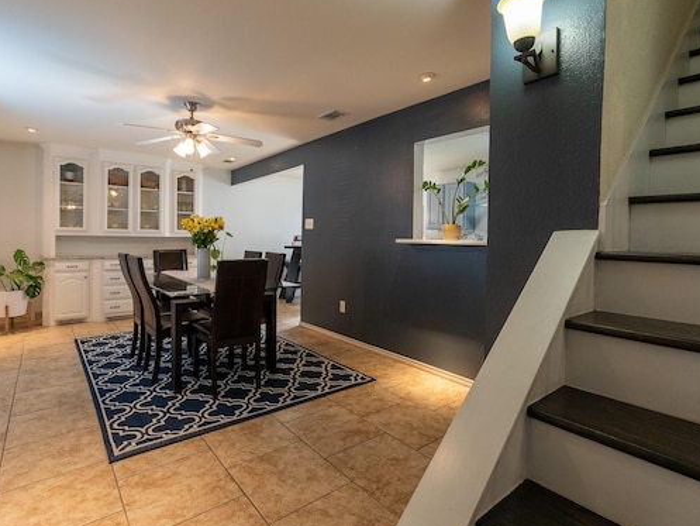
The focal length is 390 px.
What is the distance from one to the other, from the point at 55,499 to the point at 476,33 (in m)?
3.21

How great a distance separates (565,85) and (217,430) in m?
2.41

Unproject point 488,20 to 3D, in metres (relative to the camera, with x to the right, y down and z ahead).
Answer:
(0.76, -1.34, 2.18)

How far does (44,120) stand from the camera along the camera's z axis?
3890mm

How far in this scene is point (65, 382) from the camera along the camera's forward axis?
2.99 metres

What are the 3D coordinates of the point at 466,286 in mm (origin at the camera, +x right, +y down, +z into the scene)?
(930, 191, 3175)

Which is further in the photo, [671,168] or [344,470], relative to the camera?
[344,470]

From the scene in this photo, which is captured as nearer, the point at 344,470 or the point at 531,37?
the point at 531,37

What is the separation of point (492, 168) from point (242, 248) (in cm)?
576

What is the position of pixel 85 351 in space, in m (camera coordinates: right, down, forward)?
(-2.64, 0.88, 3.75)

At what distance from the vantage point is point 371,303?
13.2 feet

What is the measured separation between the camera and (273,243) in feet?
23.6

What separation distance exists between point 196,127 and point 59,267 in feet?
10.5

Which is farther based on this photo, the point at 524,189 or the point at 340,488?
the point at 340,488

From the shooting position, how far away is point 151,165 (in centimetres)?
560

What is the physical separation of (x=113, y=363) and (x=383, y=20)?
3494 millimetres

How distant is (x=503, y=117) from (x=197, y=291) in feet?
8.23

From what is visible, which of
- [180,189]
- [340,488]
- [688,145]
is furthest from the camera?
[180,189]

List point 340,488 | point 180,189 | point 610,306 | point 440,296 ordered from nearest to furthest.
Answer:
point 610,306, point 340,488, point 440,296, point 180,189

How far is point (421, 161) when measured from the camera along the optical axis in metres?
3.62

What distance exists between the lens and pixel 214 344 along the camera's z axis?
107 inches

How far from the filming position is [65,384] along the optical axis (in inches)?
116

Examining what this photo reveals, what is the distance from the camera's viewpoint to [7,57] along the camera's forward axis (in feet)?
8.13
